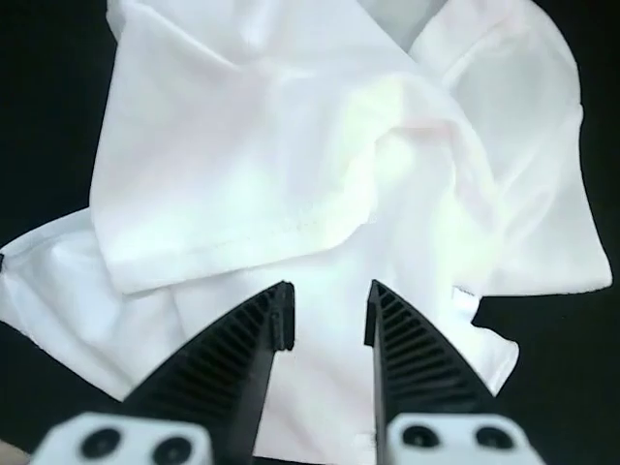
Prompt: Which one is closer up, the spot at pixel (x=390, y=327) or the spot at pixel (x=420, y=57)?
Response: spot at pixel (x=390, y=327)

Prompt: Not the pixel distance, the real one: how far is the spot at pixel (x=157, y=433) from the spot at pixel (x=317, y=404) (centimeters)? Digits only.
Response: 16.8

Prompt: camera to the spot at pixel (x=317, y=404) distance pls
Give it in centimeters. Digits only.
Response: 23.1

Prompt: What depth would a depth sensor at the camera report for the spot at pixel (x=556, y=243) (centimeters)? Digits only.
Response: 21.1

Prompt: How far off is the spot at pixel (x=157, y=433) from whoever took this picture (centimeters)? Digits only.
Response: 7.6

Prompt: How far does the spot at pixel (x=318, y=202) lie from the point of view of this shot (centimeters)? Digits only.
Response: 20.4

